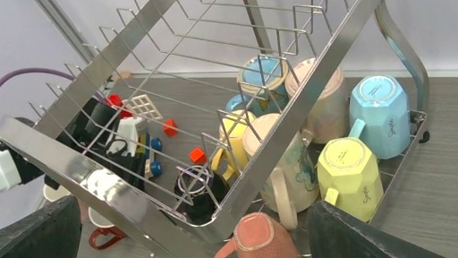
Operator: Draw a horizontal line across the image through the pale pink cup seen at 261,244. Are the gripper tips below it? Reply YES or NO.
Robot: NO
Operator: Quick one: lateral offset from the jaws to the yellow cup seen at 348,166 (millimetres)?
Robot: right: 186
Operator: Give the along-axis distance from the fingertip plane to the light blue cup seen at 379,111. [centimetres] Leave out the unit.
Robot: 29.6
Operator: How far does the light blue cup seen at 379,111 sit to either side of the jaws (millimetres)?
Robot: right: 242
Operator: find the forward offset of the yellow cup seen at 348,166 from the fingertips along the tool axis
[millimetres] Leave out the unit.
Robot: 218
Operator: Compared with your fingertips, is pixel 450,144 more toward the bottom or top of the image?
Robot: top
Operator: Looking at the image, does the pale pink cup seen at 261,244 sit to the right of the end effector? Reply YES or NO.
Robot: YES
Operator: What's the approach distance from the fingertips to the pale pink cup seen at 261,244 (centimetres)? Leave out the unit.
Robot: 14.3
